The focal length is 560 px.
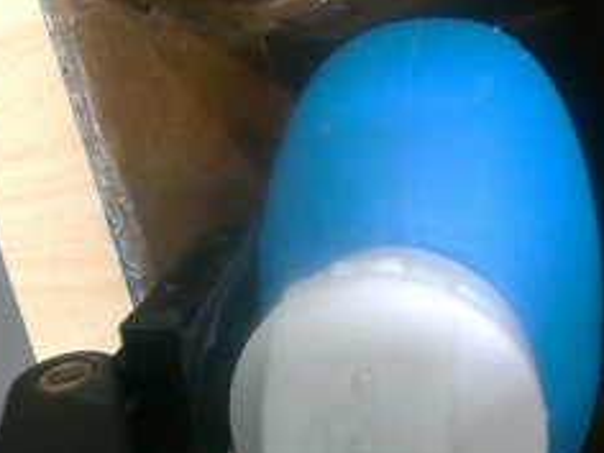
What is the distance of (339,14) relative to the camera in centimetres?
15.2

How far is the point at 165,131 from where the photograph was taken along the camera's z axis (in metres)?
0.103

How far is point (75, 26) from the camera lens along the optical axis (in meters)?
0.089

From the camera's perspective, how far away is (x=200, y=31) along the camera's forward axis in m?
0.122

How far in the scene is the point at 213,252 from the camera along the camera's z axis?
0.282 ft

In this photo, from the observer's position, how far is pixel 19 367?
1.161 meters

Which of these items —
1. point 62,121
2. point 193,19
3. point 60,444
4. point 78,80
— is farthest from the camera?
point 62,121

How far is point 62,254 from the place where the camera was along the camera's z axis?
12.73 inches

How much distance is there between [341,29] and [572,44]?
0.095m

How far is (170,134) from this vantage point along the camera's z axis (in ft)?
0.342

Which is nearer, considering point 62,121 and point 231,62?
point 231,62

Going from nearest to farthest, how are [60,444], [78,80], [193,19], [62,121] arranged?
1. [60,444]
2. [78,80]
3. [193,19]
4. [62,121]

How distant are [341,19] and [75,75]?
0.089 metres

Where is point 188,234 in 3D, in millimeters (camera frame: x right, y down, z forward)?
(-18, 1, 92)

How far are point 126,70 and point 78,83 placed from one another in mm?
10

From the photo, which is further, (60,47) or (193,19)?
(193,19)

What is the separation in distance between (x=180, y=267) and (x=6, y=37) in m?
0.287

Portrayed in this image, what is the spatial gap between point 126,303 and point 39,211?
7.0 centimetres

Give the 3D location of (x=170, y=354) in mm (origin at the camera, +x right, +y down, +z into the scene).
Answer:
(-15, 15, 67)

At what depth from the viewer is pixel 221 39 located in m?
0.130

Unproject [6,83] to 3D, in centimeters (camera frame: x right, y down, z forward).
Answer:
(-15.4, -7.6, 31.7)

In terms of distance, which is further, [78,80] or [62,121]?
[62,121]

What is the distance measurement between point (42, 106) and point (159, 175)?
246 millimetres
